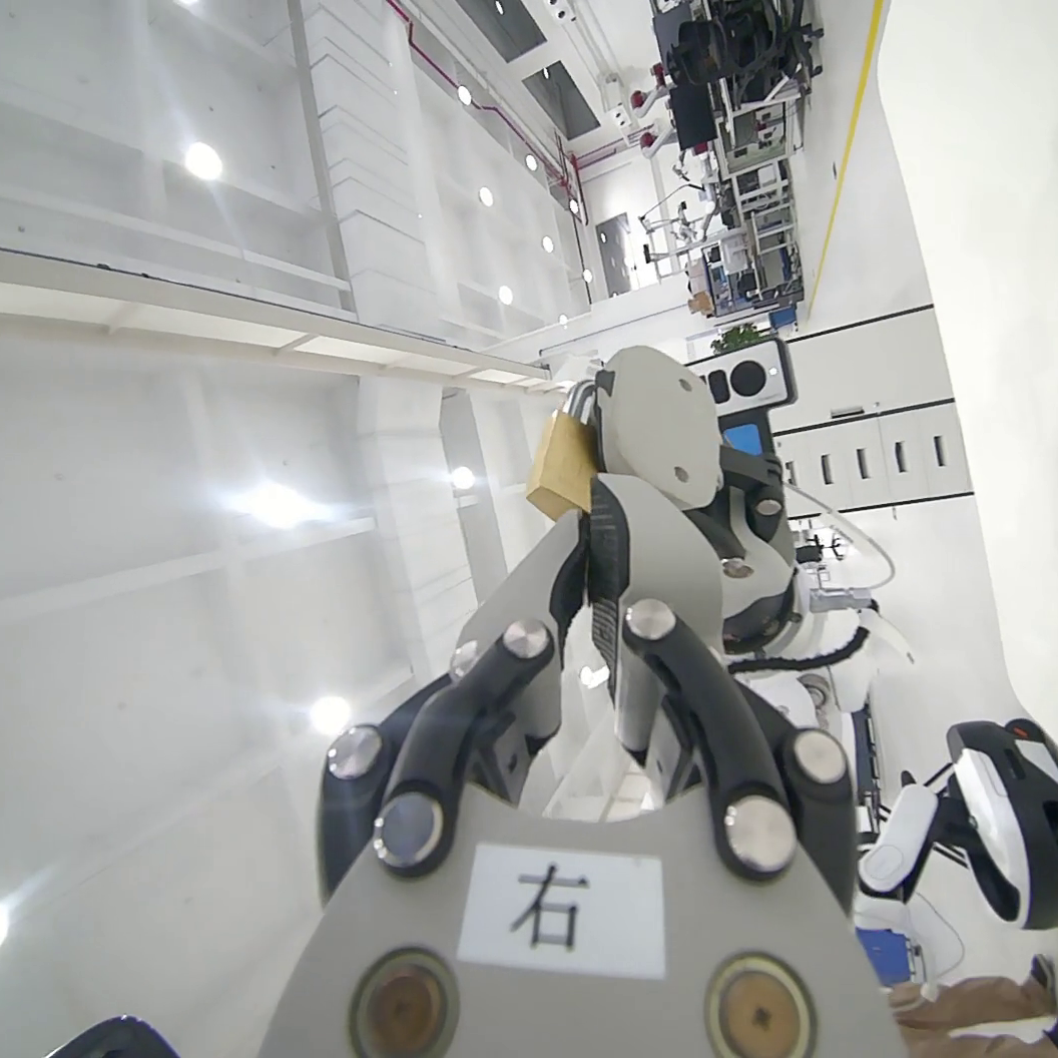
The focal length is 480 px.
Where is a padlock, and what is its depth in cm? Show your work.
Pixel: (563, 468)
Edge pixels: (540, 443), (596, 456)
Size in pixels = sqrt((596 - 540)^2 + (456 - 443)^2) = 57 px
Physical size: about 1.8 cm
Distance = focal length * physical size / size in pixels = 480 * 1.8 / 57 = 15.2 cm
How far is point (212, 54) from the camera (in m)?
2.787
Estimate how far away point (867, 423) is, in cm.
182.8
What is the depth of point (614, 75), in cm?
522.5
